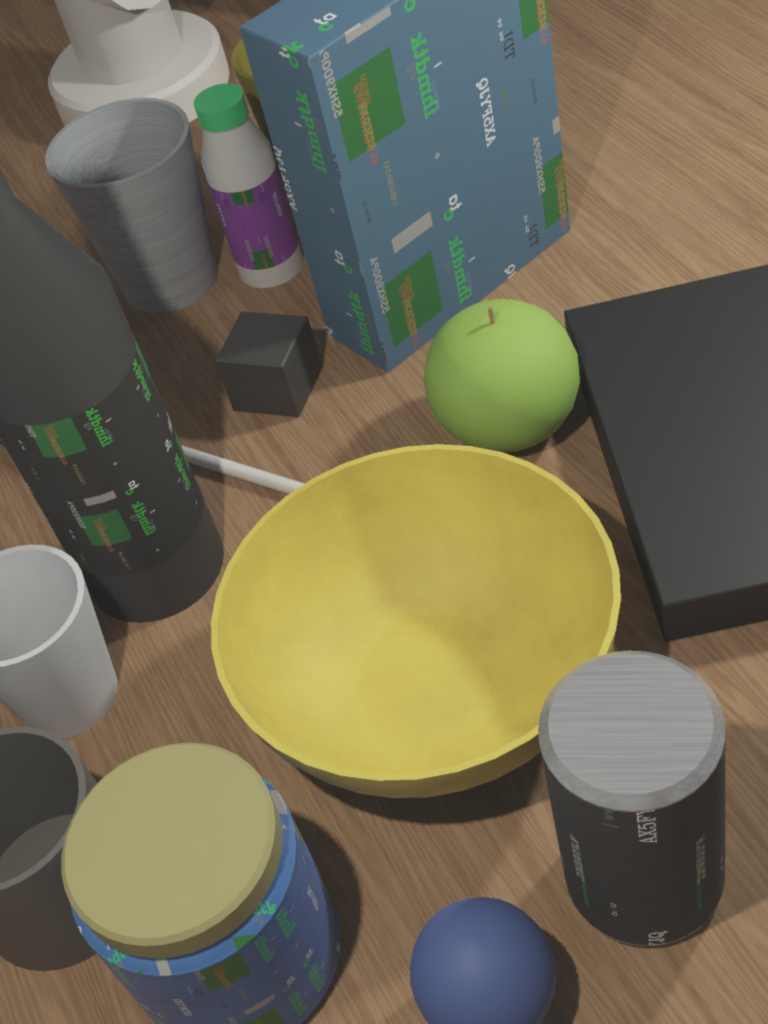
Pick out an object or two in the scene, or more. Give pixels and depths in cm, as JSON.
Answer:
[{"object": "cup", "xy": [143, 207], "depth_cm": 81.0}, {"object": "bowl", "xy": [413, 617], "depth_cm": 68.3}]

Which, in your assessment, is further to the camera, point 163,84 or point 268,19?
point 163,84

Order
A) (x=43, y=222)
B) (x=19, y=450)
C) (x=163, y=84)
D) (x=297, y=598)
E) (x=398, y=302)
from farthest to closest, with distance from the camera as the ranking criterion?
1. (x=163, y=84)
2. (x=398, y=302)
3. (x=297, y=598)
4. (x=19, y=450)
5. (x=43, y=222)

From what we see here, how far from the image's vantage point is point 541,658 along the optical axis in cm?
64.8

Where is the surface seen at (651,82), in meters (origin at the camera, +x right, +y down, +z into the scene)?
(0.185, -0.297, 0.948)

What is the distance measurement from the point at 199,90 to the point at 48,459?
1.577 ft

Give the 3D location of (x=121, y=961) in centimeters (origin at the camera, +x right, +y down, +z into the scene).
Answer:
(-9.5, 16.3, 49.9)

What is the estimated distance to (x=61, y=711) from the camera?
2.158ft

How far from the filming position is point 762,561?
2.081 ft

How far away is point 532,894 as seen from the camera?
582mm

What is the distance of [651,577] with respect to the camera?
64.6cm

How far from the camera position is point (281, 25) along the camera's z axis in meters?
0.68

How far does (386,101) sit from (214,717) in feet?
1.06

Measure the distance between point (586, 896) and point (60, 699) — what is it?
264mm

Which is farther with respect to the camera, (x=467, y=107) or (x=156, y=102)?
(x=156, y=102)

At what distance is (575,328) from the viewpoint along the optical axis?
0.76 m

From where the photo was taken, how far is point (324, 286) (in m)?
0.80

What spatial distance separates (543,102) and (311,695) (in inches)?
14.51
